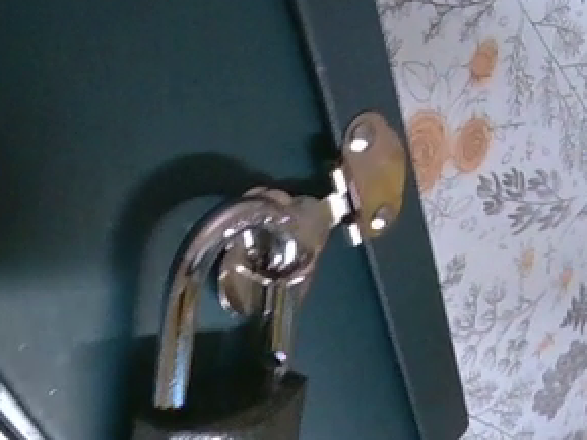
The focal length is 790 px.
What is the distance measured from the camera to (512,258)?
0.451m

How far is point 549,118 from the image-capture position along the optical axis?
436mm

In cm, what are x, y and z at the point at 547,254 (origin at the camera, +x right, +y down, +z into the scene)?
(14.9, 2.1, 47.8)

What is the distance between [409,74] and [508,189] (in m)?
0.115

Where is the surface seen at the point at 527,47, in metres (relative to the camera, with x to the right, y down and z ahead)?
(0.113, -0.083, 0.402)

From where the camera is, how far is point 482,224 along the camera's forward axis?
417 mm

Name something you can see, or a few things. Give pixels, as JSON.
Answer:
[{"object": "hasp", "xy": [366, 177]}]

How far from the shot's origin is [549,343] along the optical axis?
20.30 inches

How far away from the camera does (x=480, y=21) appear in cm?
36.8

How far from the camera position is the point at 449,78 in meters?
0.363

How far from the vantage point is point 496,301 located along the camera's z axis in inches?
17.73

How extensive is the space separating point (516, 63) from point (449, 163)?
6.3cm

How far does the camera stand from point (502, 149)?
411 millimetres
